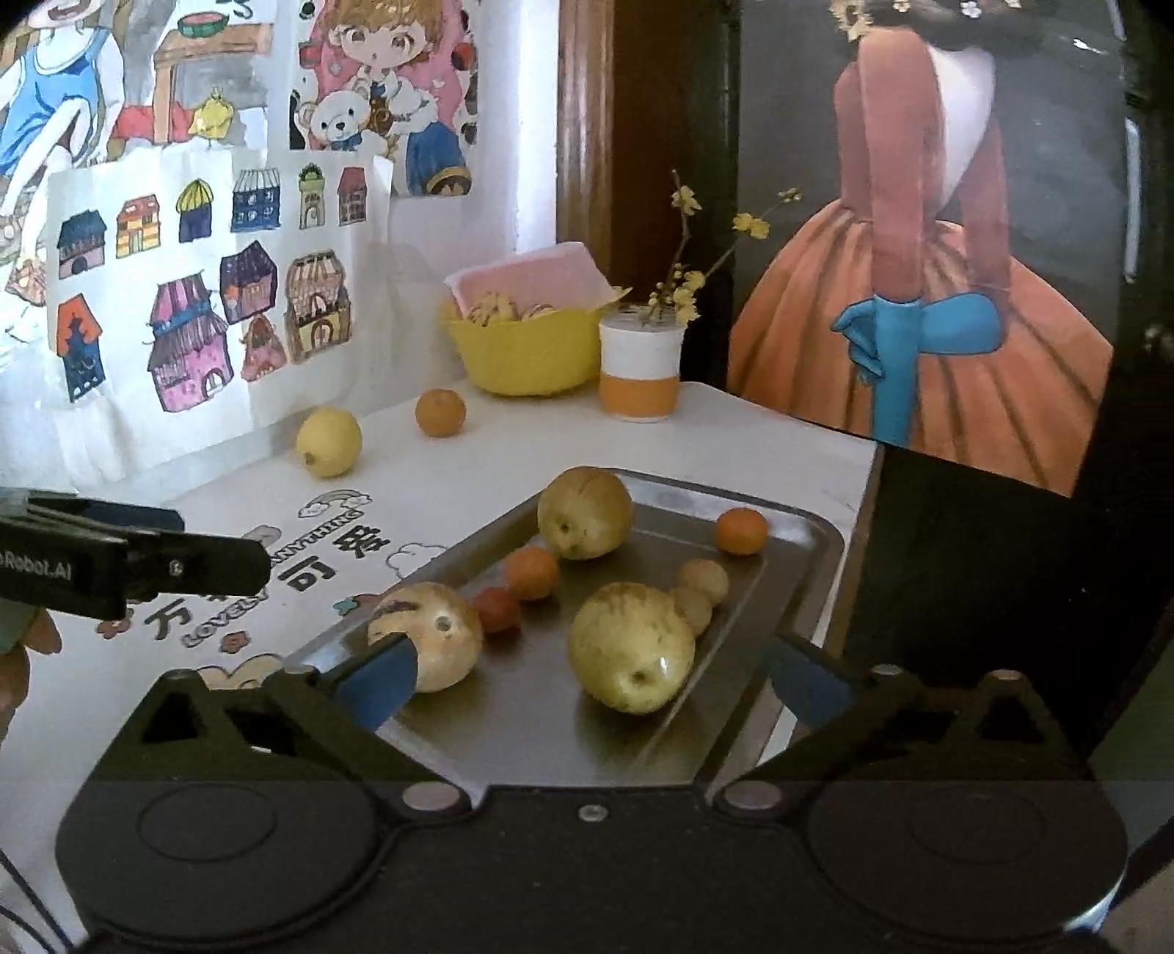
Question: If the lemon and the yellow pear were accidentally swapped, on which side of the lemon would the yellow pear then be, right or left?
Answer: left

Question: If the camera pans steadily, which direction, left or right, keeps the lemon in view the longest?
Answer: left

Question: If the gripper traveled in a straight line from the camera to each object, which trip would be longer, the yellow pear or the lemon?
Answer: the lemon

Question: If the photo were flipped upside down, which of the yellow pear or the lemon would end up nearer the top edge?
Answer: the yellow pear

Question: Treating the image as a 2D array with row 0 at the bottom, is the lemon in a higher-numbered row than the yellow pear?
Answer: yes

